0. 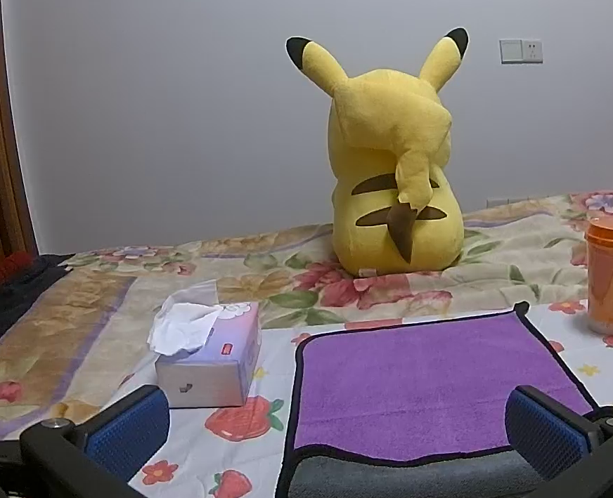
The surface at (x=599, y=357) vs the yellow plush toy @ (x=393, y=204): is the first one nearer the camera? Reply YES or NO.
YES
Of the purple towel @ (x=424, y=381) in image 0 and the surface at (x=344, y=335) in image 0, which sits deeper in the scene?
The surface at (x=344, y=335) in image 0
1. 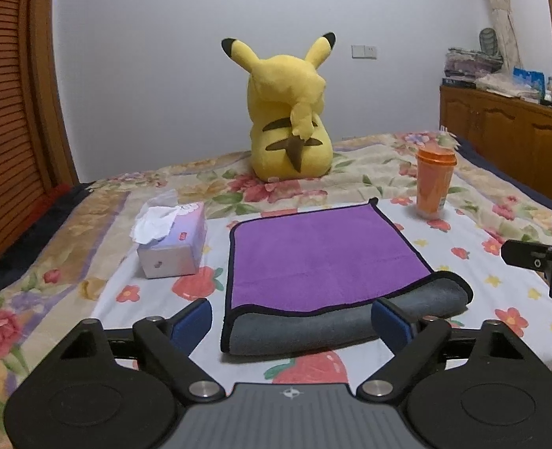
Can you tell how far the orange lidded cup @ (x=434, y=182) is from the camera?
About 49.0 centimeters
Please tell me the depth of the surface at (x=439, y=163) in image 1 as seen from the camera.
About 46.4 centimeters
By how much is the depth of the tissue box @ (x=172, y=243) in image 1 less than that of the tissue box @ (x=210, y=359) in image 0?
9.7 centimeters
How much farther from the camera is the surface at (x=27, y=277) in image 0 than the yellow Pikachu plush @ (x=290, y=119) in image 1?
20.4 centimeters
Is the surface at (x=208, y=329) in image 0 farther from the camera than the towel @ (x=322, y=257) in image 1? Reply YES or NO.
YES
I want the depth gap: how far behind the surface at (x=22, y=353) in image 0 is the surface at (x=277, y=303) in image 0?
About 17.7 centimeters
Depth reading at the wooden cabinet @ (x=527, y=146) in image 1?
About 103.7 centimeters
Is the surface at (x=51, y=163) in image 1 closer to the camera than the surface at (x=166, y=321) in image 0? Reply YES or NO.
NO
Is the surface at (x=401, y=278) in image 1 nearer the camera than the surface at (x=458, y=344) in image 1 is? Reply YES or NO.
NO
